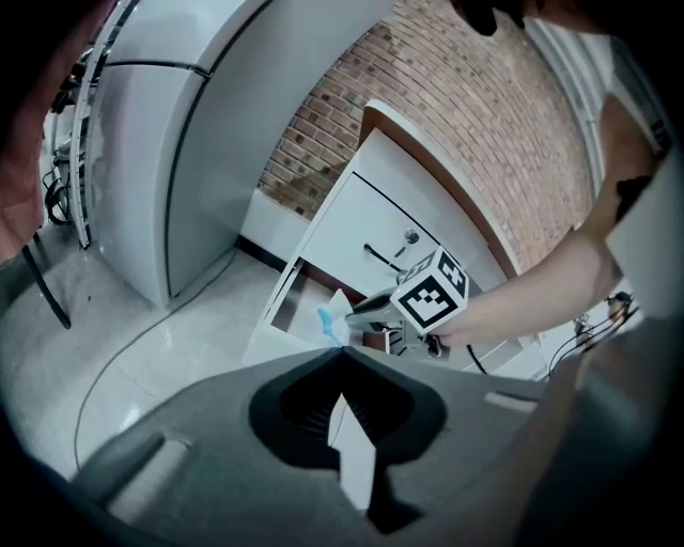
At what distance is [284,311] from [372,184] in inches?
14.16

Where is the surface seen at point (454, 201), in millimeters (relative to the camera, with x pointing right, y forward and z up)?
(206, 250, 130)

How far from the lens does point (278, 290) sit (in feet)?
1.22

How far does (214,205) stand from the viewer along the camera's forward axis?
0.44 metres

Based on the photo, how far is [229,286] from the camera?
2.130 feet

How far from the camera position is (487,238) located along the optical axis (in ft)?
0.86

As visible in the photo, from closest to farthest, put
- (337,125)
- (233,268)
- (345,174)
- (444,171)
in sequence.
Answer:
(444,171) < (345,174) < (337,125) < (233,268)

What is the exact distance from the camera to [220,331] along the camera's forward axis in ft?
1.66

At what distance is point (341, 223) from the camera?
28.7cm

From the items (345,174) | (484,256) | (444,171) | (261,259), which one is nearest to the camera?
(444,171)

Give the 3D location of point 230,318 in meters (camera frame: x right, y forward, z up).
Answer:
(-0.456, 0.562, -0.192)

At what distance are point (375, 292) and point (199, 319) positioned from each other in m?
0.64

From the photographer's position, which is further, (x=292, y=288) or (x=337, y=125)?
(x=337, y=125)

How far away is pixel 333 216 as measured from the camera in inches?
11.04

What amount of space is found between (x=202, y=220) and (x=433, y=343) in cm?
69.1

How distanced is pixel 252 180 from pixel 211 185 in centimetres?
28.1

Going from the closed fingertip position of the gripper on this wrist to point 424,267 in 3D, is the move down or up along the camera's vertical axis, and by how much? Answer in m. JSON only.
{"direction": "up", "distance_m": 0.058}

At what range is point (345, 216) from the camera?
11.01 inches

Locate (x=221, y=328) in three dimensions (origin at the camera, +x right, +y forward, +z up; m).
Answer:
(-0.466, 0.516, -0.219)

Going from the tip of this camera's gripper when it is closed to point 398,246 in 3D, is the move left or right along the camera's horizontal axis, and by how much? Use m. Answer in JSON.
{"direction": "right", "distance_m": 0.099}

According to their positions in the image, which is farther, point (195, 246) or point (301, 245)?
point (195, 246)

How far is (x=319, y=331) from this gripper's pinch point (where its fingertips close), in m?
0.34

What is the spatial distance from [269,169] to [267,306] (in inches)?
26.65

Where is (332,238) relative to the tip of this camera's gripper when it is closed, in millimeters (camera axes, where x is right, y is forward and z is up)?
(-27, 193, 116)

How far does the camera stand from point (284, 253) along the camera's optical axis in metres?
0.87

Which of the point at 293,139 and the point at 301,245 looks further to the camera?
the point at 293,139

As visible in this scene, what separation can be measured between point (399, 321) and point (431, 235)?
18.2 centimetres
